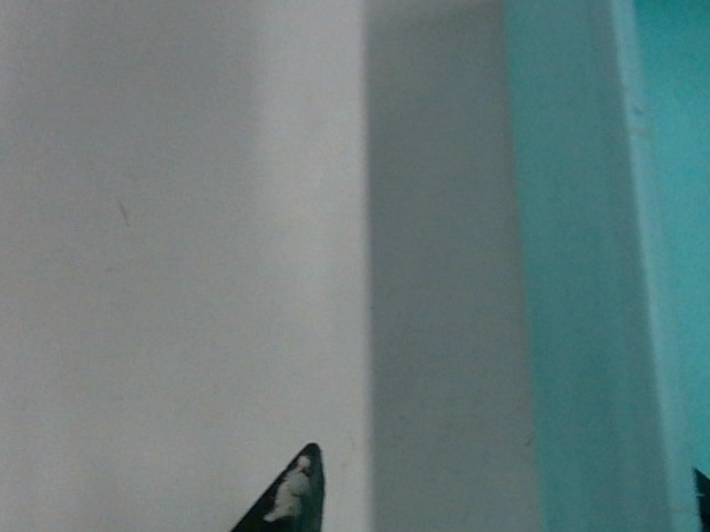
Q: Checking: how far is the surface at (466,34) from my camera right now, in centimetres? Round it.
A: I'd estimate 20 centimetres.
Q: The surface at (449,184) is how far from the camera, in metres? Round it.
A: 0.19 metres, roughly.
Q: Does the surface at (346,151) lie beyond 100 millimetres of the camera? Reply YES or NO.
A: YES
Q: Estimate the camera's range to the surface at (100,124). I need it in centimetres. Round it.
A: About 20 centimetres from the camera.
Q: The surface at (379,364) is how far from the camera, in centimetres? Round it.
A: About 17 centimetres.
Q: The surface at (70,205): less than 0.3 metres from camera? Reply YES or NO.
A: YES
